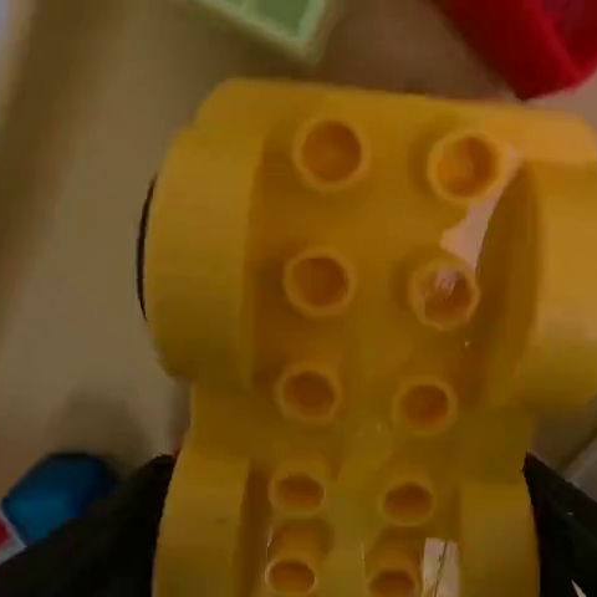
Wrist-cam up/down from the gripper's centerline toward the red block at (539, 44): Up
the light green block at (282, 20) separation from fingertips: 8 centimeters
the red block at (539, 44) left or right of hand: Right
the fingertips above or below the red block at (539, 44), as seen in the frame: Below
